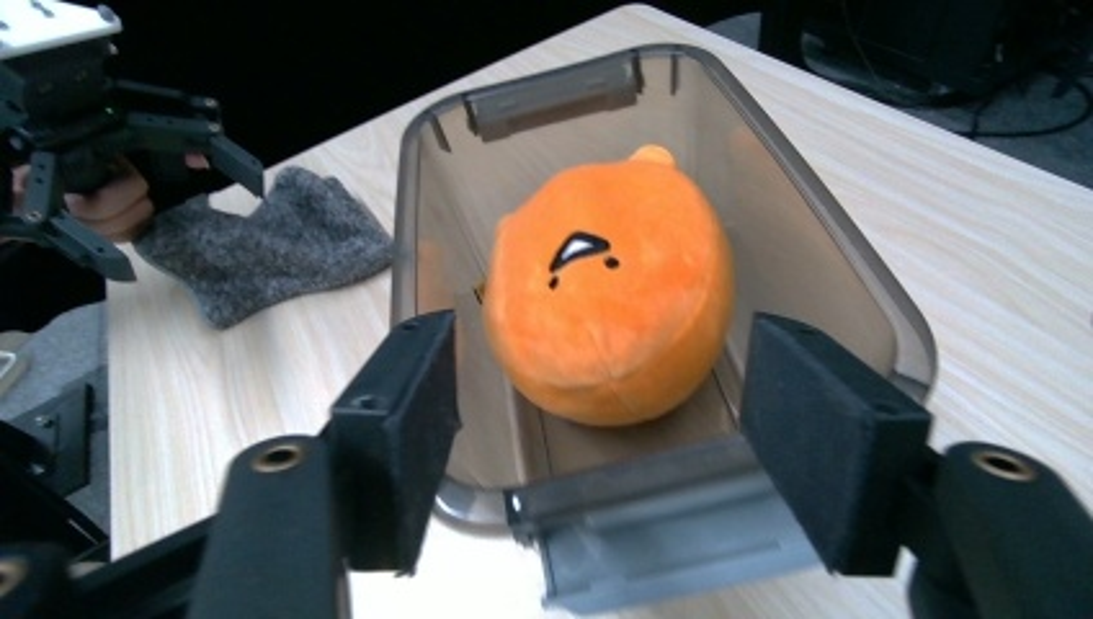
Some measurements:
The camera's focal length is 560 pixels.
Q1. What's the grasp width for the orange plush toy?
(1) 7.6cm
(2) 11.3cm
A1. (2)

Q2. Which lies at a shorter distance from the camera: the orange plush toy or the fuzzy grey knitted cloth?
(1) the fuzzy grey knitted cloth
(2) the orange plush toy
A2. (2)

Q3. Quick check: how far is the orange plush toy at (609, 279) from the fuzzy grey knitted cloth at (308, 246)?
(1) 26.0cm
(2) 14.0cm
(3) 7.6cm
(4) 4.1cm
A3. (1)

